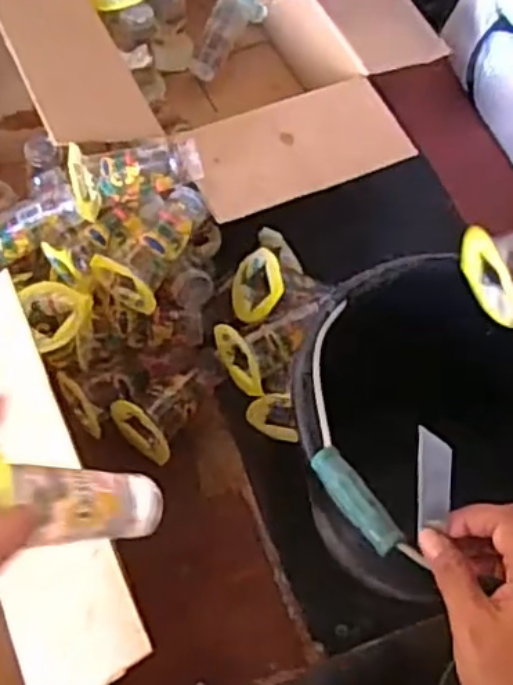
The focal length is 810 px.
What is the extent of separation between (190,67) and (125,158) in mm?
309

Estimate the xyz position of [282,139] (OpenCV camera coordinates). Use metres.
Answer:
(0.027, -0.209, 0.841)

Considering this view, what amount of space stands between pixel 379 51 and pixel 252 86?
19.4 cm

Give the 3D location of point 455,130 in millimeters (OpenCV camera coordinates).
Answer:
(247, -263, 1022)

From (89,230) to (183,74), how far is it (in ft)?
1.12

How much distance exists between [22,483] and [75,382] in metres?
0.34

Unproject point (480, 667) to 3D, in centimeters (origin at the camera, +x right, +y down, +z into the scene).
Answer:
(11.6, 16.8, 41.7)

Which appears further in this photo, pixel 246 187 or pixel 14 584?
pixel 246 187

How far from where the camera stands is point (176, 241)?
770 mm

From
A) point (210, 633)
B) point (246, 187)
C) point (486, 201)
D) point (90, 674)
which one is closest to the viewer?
point (90, 674)

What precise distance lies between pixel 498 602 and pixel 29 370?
38.6cm

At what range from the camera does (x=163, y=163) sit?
0.78 meters

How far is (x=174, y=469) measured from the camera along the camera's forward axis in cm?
82.6

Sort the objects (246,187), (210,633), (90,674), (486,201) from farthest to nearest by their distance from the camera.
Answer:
1. (486,201)
2. (246,187)
3. (210,633)
4. (90,674)

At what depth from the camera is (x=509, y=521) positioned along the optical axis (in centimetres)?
44.4

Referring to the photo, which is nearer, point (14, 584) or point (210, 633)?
point (14, 584)

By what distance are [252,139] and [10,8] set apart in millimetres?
294

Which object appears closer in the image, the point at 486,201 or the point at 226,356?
the point at 226,356

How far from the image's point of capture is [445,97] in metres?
1.03

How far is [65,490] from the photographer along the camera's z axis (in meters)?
0.46

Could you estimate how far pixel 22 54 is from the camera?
2.716 ft

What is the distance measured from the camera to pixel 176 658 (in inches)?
28.82

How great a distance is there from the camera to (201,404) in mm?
829
